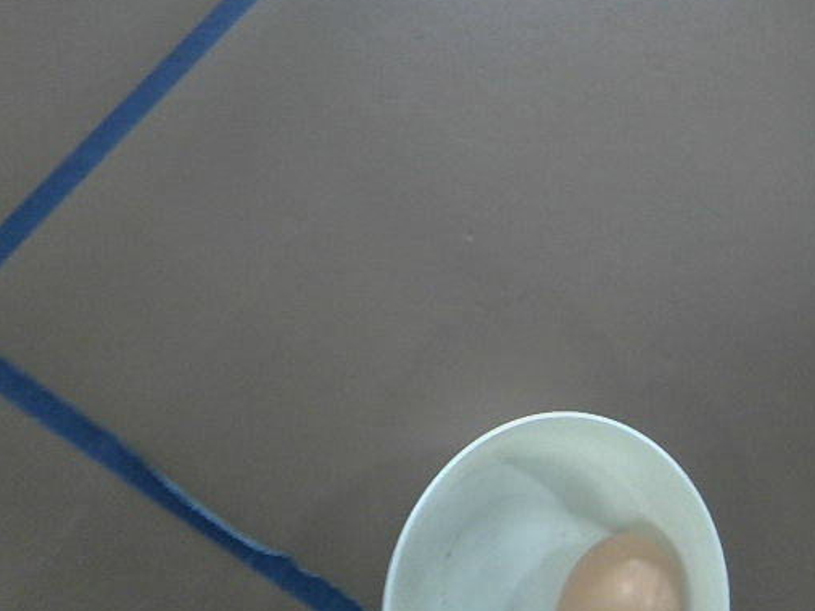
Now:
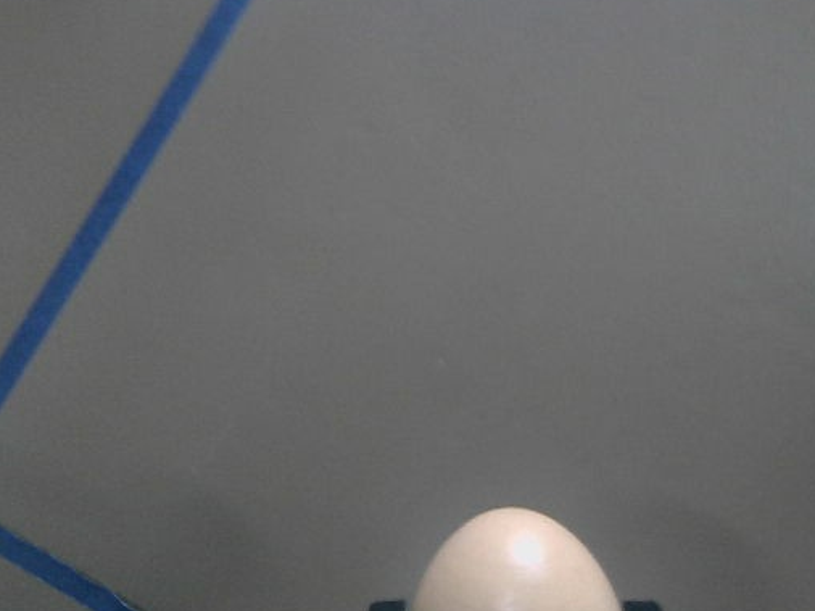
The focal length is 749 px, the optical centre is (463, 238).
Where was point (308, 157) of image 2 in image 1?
[363, 53]
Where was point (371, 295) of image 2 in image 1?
[410, 180]
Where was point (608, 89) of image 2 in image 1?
[614, 44]
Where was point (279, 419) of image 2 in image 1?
[314, 282]
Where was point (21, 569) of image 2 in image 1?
[18, 408]
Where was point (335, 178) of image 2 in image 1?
[386, 74]
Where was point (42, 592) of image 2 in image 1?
[37, 436]
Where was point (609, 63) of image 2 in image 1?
[615, 25]
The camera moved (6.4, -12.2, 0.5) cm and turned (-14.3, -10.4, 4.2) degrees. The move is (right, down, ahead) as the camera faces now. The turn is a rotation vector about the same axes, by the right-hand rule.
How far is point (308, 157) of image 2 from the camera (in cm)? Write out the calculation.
Same point in image 1: (363, 53)
Lens distortion: small
With the camera's turn undone = (363, 53) rotated by (14.3, 10.4, -4.2) degrees = (475, -157)
Disparity in y = -157 − 157 = -314 px
Pixels from centre = -157 − 238 = -395 px
Depth = (focal length × move down − pixels from centre × move ahead) ÷ disparity = (749 × (-12.2) − (-395) × 0.5) ÷ (-314) = (-9137.8 − (-197.5)) ÷ (-314) = -8940.3 ÷ (-314) = 28.5 cm
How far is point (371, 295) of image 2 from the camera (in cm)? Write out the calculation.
Same point in image 1: (410, 180)
Lens distortion: small
With the camera's turn undone = (410, 180) rotated by (14.3, 10.4, -4.2) degrees = (536, -18)
Disparity in y = -18 − 295 = -313 px
Pixels from centre = -18 − 238 = -256 px
Depth = (focal length × move down − pixels from centre × move ahead) ÷ disparity = (749 × (-12.2) − (-256) × 0.5) ÷ (-313) = (-9137.8 − (-128)) ÷ (-313) = -9009.8 ÷ (-313) = 28.8 cm
